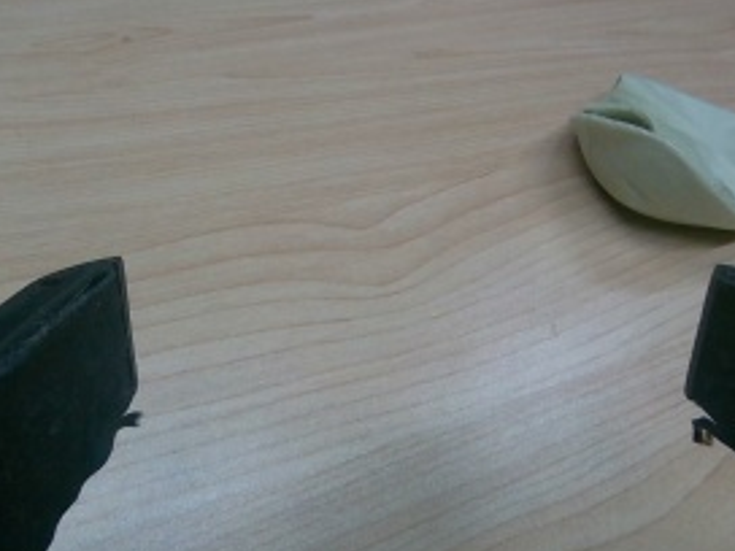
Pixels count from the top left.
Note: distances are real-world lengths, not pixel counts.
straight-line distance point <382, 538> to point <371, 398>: 3 cm
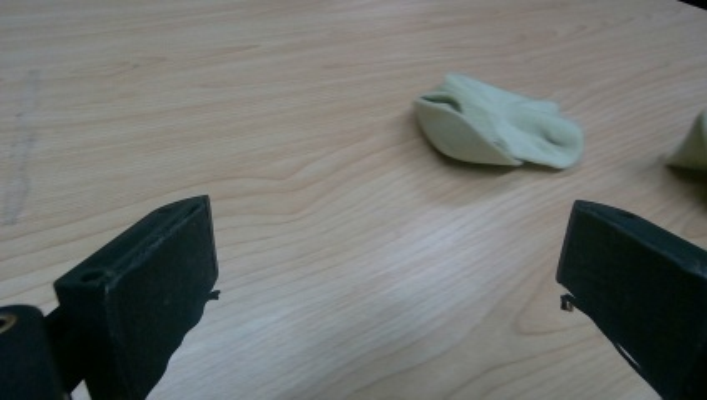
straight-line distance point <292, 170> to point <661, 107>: 28 cm
